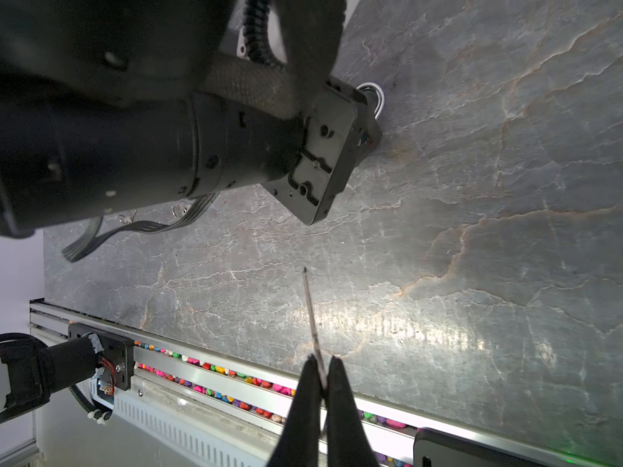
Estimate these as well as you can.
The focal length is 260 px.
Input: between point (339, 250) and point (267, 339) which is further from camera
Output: Of point (339, 250) and point (267, 339), the more distant from the viewpoint is point (267, 339).
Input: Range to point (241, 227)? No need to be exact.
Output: The z-distance from the camera to point (241, 227) is 29 centimeters.
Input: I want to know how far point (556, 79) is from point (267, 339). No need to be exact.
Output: The vector from point (556, 79) to point (267, 339) has a length of 30 centimeters.
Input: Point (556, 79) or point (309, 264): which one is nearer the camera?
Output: Looking at point (556, 79) and point (309, 264), the camera sits closer to point (556, 79).
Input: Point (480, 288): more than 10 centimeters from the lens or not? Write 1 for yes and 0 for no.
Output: 1
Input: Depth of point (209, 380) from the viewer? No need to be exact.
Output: In this image, the depth of point (209, 380) is roughly 33 centimeters.
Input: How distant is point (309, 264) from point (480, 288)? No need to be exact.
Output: From point (480, 288) to point (309, 264) it is 14 centimeters.
